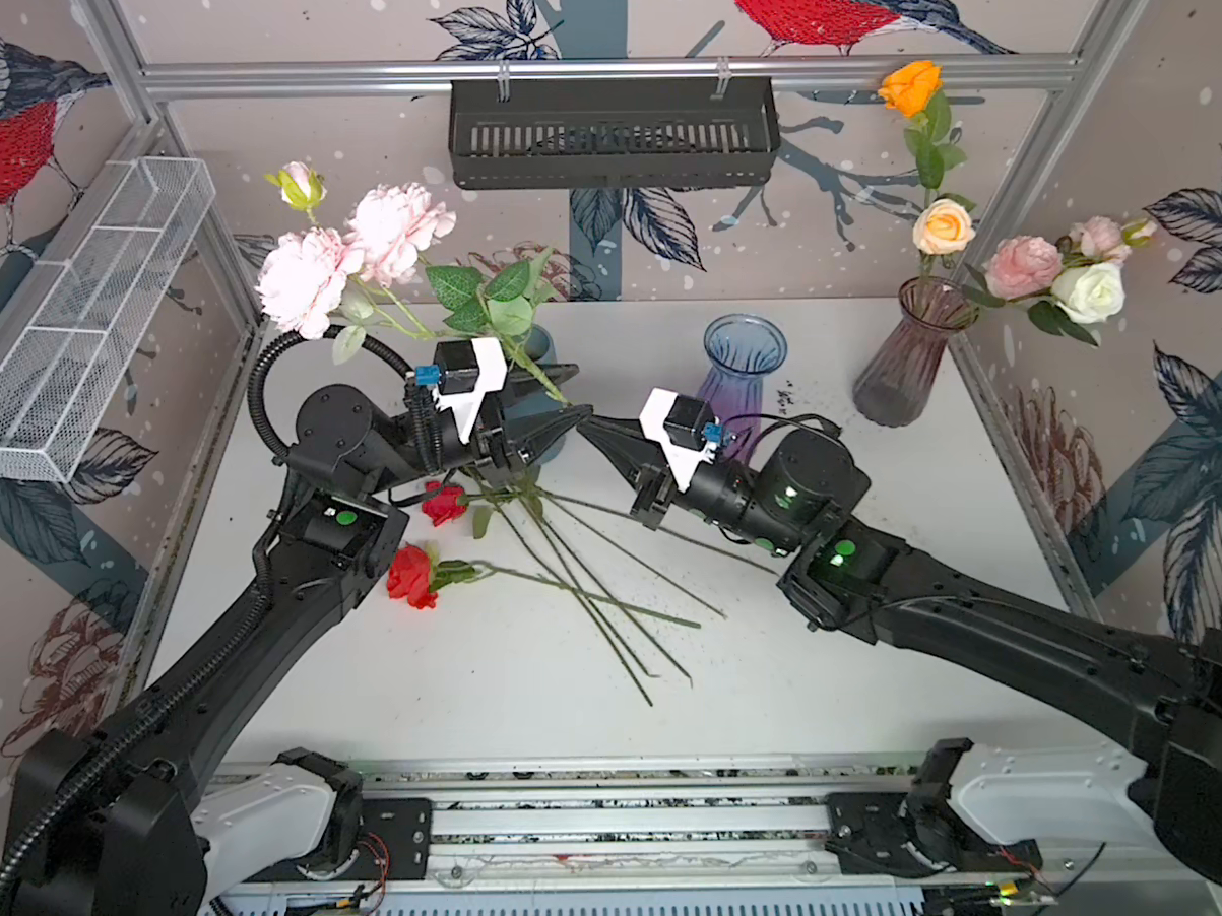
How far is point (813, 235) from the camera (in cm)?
120.1
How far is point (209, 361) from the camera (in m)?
1.196
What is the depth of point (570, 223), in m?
1.182
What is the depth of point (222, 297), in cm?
122.6
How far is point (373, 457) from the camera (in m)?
0.532
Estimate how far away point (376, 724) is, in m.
0.833
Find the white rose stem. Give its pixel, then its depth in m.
(1083, 296), 0.668 m
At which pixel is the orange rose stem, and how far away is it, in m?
(911, 87), 0.905 m
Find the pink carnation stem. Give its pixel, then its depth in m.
(1025, 266), 0.829 m
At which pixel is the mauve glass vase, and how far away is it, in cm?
(892, 388), 106.2 cm
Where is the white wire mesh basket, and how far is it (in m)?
(136, 222), 0.919 m
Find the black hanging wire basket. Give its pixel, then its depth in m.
(547, 139), 1.096 m
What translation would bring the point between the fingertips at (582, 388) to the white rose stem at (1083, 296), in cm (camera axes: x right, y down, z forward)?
45.4, -8.3, 4.2
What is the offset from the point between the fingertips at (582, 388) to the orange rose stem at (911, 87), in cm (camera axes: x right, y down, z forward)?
41.0, -36.2, 27.9
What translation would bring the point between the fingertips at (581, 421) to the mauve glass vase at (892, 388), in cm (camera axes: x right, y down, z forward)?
45.6, -2.0, 40.8
